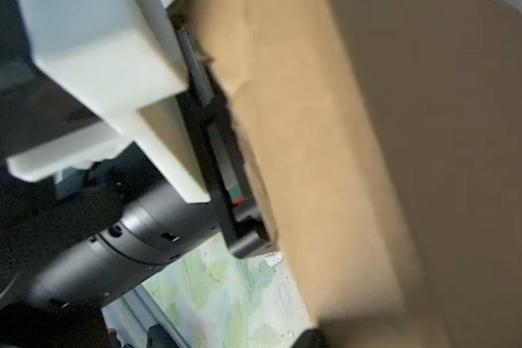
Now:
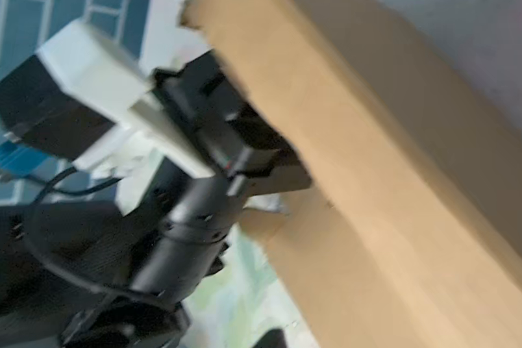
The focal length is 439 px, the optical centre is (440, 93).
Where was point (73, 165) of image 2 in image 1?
moved
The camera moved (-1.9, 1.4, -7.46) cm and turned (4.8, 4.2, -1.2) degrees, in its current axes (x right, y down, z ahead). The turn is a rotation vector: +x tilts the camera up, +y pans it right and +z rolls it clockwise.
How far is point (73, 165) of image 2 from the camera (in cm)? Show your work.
Match in image 1: it moved, so can't triangulate
Estimated depth ~ 20.5 cm
